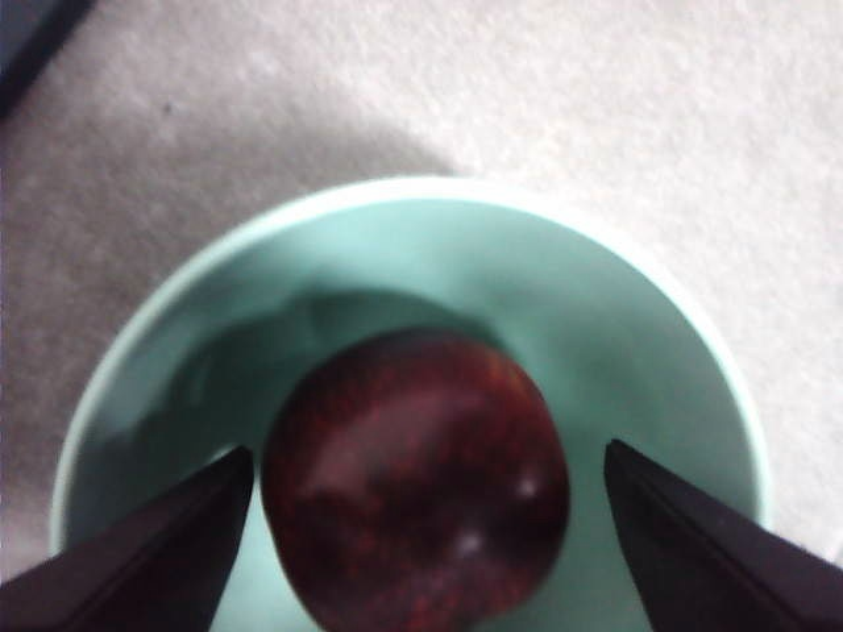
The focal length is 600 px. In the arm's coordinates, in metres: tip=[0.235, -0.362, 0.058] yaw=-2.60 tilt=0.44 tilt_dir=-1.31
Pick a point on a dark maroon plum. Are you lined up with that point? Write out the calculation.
Dark maroon plum: at (415, 482)
Where the gripper would land: (436, 460)
Offset right in the image: about -0.006 m
Offset up in the image: about 0.000 m
Image right, in the arm's axes = (cos(yaw), sin(yaw)) = (cos(-2.60), sin(-2.60)) = (-0.857, -0.516)
Image up, in the arm's axes = (-sin(yaw), cos(yaw)) = (0.516, -0.857)
Move = offset right * image right + offset up * image up = -0.006 * (-0.857, -0.516) + 0.000 * (0.516, -0.857) = (0.005, 0.003) m
New position = tip + move = (0.235, -0.362) + (0.005, 0.003) = (0.240, -0.359) m
Distance to move = sqrt(0.005^2 + 0.003^2) = 0.006 m
Lined up (within 0.02 m)? 0.006 < 0.02, so yes
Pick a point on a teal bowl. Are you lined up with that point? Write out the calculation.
Teal bowl: at (435, 250)
Where the gripper would land: (436, 460)
Offset right in the image: about 0.000 m
Offset up in the image: about 0.043 m
Image right, in the arm's axes = (cos(yaw), sin(yaw)) = (cos(-2.60), sin(-2.60)) = (-0.857, -0.516)
Image up, in the arm's axes = (-sin(yaw), cos(yaw)) = (0.516, -0.857)
Move = offset right * image right + offset up * image up = 0.000 * (-0.857, -0.516) + 0.043 * (0.516, -0.857) = (0.022, -0.037) m
New position = tip + move = (0.235, -0.362) + (0.022, -0.037) = (0.257, -0.399) m
Distance to move = sqrt(0.022^2 + (-0.037)^2) = 0.043 m
Lined up (within 0.02 m)? 0.043 >= 0.02, so no
